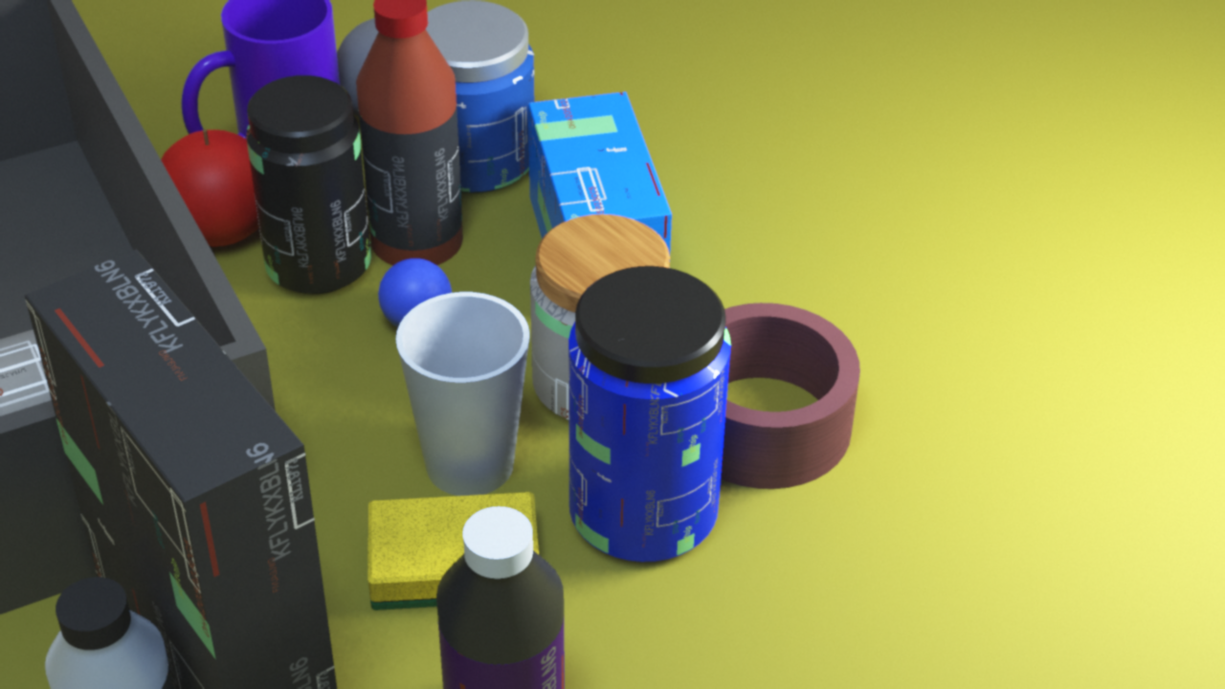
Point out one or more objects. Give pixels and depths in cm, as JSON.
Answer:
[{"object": "jar", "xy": [308, 184], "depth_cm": 109.3}, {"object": "bottle", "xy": [501, 610], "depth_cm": 84.1}]

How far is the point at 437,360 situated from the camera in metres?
1.032

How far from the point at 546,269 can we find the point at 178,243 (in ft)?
0.641

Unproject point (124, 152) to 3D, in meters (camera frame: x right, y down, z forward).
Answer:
(-0.276, -0.109, 1.089)

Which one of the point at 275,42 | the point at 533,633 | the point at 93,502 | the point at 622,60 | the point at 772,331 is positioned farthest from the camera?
the point at 622,60

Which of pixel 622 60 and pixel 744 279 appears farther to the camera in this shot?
pixel 622 60

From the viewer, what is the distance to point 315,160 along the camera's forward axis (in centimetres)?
108.5

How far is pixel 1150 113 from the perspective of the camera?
1305 millimetres

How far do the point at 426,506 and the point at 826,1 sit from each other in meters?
0.579

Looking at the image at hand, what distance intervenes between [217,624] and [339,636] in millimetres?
159

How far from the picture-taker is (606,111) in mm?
1171

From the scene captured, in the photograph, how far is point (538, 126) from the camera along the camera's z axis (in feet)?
3.801

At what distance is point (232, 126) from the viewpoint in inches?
50.36

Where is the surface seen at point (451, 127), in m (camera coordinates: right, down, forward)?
(-0.094, -0.127, 1.123)

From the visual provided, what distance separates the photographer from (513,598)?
84.1cm

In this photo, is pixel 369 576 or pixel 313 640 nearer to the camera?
pixel 313 640

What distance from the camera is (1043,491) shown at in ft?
3.437

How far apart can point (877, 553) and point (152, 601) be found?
0.373 meters
